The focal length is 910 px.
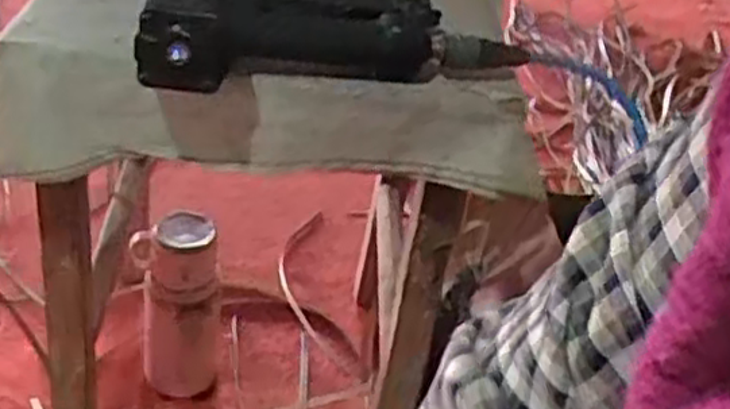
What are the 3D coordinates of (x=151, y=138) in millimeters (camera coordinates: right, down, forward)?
(-154, -48, 652)

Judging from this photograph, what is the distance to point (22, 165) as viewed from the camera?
0.655 metres

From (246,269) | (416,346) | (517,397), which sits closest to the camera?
(517,397)

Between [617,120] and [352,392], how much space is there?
2.491 feet

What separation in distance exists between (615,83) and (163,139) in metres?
1.187

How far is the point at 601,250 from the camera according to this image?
0.897 feet

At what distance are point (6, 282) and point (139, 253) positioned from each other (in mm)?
249

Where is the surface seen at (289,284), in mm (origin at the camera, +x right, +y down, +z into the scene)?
(-98, 103, 1187)

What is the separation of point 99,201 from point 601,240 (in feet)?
3.518

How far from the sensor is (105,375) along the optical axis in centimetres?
103.4

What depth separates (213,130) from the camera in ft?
2.159

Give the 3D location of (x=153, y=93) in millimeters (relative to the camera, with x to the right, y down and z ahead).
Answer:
(-142, -74, 606)

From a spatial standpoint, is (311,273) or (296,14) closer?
(296,14)

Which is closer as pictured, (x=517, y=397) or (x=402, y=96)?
(x=517, y=397)

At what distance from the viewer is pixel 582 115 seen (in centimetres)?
164.2

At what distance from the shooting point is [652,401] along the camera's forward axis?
0.232m

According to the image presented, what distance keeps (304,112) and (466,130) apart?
0.117 metres

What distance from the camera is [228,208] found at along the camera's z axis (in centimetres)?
123.3

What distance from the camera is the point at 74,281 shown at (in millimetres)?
771

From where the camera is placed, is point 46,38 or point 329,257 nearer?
point 46,38

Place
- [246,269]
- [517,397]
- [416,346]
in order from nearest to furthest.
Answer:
1. [517,397]
2. [416,346]
3. [246,269]

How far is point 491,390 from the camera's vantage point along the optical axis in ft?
0.950

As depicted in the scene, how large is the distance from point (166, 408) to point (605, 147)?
86.5cm
